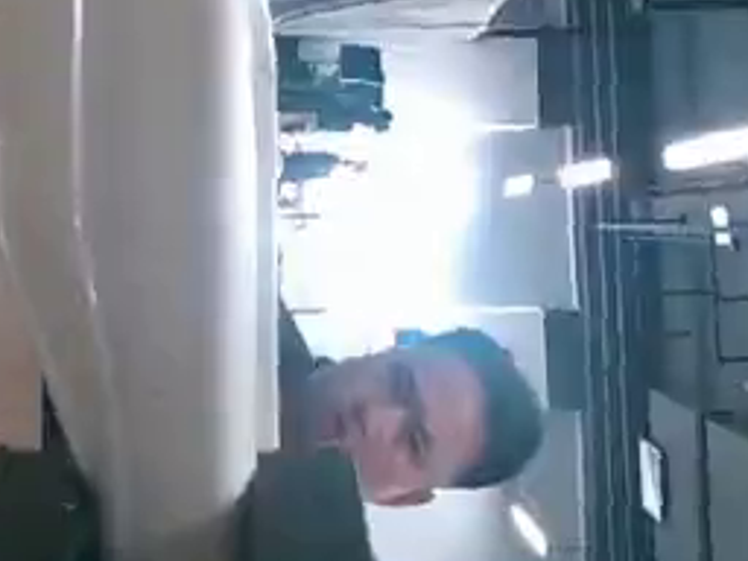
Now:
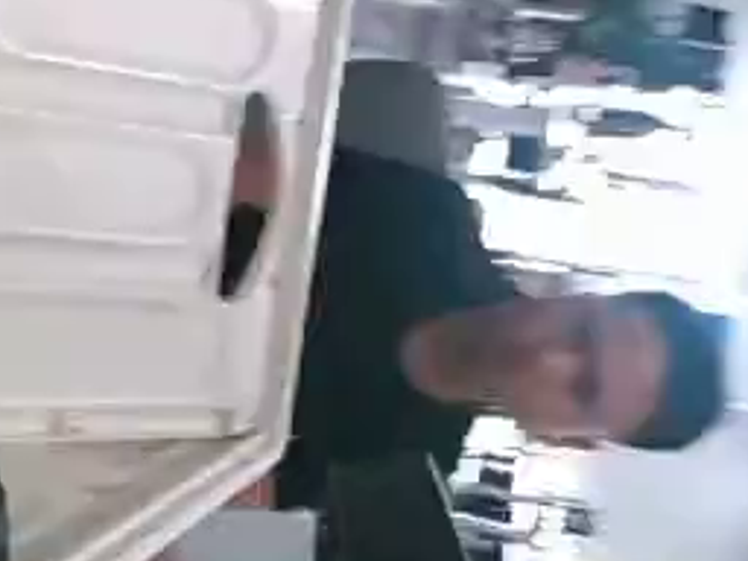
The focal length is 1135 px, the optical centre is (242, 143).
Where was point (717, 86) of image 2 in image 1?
[389, 118]
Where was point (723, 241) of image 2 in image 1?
[421, 260]
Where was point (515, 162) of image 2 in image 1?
hidden
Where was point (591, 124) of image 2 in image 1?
[273, 171]
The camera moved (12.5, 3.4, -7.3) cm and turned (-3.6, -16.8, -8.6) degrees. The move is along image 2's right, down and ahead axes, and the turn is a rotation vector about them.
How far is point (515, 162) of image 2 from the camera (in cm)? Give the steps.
Same point in image 1: hidden, so can't triangulate
Estimated depth ≈ 648.1 cm
